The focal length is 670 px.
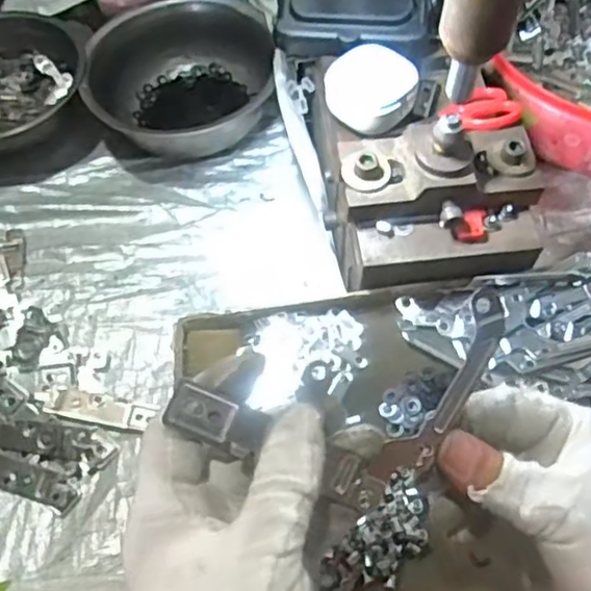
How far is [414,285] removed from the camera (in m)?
0.412

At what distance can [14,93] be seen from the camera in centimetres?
57.9

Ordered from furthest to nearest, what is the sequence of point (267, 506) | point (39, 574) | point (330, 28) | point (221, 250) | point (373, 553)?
point (221, 250) > point (330, 28) > point (39, 574) > point (373, 553) > point (267, 506)

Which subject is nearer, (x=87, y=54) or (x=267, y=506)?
(x=267, y=506)

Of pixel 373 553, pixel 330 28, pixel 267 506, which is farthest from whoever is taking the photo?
pixel 330 28

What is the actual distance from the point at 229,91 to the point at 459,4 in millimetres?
334

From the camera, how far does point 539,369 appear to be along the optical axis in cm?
39.3

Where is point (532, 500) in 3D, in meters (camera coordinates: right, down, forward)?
(0.086, 0.074, 0.241)

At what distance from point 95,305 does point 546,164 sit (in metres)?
0.386

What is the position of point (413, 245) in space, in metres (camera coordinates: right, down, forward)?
(0.071, -0.030, 0.404)

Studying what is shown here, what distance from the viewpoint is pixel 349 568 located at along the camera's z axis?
1.097 feet

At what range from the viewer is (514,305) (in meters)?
0.408

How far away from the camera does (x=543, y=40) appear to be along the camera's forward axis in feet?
2.052

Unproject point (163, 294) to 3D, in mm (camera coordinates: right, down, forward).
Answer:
(-99, 0, 508)

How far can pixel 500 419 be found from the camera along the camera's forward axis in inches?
10.61

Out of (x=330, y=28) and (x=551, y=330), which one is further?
(x=330, y=28)

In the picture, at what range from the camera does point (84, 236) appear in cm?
52.8

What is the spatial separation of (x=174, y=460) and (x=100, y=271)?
30.2 cm

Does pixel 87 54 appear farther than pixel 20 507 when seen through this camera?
Yes

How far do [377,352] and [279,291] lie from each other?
0.127 metres

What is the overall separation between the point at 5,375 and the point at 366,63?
1.037ft

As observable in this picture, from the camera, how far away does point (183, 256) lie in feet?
1.714

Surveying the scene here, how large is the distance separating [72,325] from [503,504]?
1.145 ft
